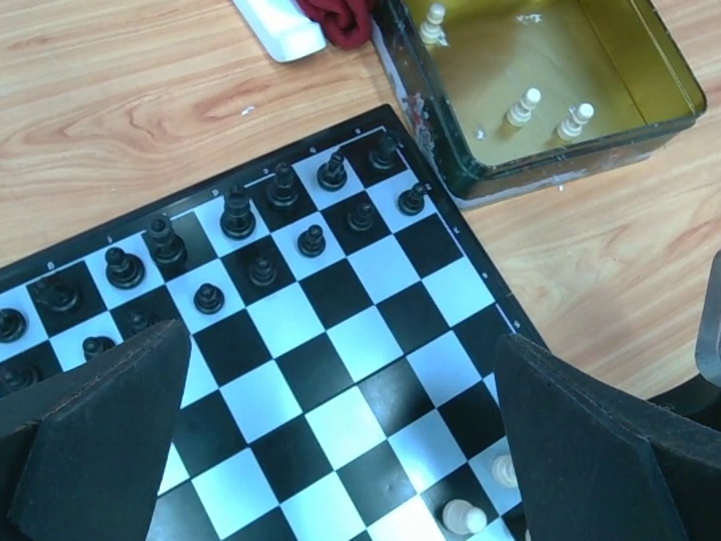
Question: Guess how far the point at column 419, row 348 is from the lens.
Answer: 31.7 centimetres

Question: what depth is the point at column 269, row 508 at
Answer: 27.7 centimetres

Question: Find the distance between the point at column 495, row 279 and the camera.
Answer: 34.0 centimetres

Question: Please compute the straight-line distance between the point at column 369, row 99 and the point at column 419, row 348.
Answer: 17.1 centimetres

